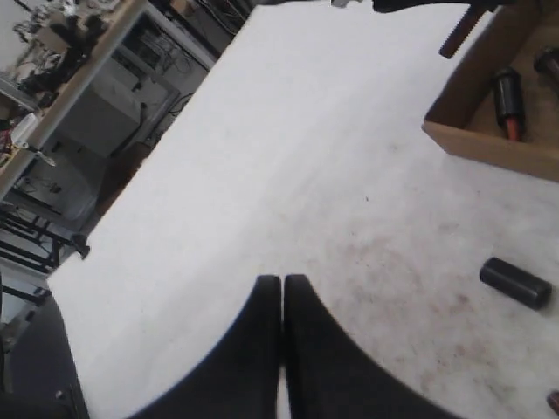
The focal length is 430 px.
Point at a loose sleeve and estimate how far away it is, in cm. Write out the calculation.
Position in the image: (515, 282)
Opposite edges: (509, 296), (522, 270)
Size in the image = √((522 - 509)² + (296 - 270)²) = 29 px
Physical size ≈ 1.7 cm
Distance from the camera = focal length × physical size / size in the image = 430 × 1.7 / 29 = 25.2 cm
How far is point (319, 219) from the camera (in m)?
0.386
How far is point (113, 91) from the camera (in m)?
2.867
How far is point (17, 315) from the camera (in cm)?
252.2
